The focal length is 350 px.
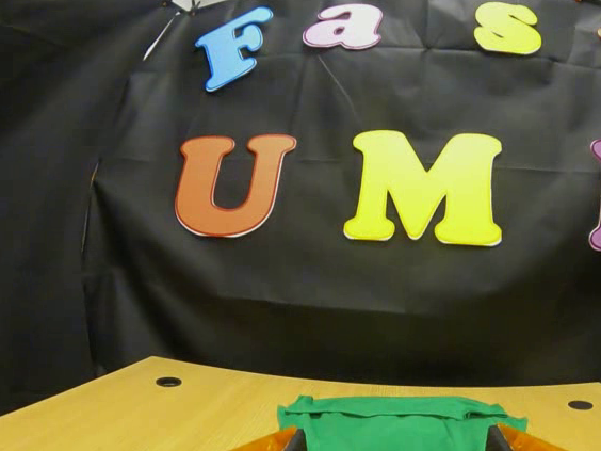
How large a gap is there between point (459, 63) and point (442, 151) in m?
0.284

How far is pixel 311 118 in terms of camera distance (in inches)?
32.43

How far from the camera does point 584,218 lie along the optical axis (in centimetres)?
50.7

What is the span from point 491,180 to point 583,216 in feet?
0.705

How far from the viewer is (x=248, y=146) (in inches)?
33.38

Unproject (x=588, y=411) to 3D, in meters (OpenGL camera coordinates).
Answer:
(0.479, -0.359, -0.344)

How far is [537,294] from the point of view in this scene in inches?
21.62

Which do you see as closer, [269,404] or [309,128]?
[269,404]

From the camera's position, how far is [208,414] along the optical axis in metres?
0.496

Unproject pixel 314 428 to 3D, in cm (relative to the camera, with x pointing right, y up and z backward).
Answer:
(0.1, -35.3, -44.9)

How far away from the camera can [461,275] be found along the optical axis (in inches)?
24.47

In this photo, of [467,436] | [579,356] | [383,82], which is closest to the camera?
[467,436]

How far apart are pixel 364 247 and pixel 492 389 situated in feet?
1.434

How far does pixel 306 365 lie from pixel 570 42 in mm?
1137

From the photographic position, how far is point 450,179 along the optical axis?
0.675 meters

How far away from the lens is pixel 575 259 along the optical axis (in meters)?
0.515

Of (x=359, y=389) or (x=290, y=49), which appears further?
(x=290, y=49)

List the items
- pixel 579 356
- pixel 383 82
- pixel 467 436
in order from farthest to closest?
pixel 383 82 → pixel 579 356 → pixel 467 436

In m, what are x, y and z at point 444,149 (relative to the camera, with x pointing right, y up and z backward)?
(0.305, 0.200, -0.692)

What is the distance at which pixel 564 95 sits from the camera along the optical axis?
56.5 centimetres

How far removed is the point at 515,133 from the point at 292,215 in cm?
54.0

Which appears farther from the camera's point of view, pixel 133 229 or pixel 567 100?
pixel 133 229

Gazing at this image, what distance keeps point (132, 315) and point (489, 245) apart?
2.950 ft
